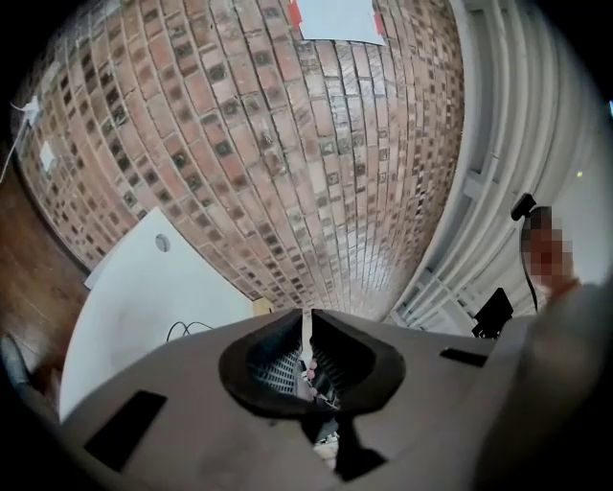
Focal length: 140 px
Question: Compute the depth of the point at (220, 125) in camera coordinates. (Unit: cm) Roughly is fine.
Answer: 29 cm.

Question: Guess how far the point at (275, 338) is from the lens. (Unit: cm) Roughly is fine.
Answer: 7 cm.

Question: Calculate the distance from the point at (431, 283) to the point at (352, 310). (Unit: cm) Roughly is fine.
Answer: 113 cm.

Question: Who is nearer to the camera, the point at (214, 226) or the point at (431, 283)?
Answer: The point at (214, 226).

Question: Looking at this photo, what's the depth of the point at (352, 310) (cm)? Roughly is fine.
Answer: 155 cm.

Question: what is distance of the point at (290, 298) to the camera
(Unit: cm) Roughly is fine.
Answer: 92 cm.

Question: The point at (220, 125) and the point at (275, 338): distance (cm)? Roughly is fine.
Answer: 48 cm.

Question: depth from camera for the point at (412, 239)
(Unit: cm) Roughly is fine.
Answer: 102 cm.

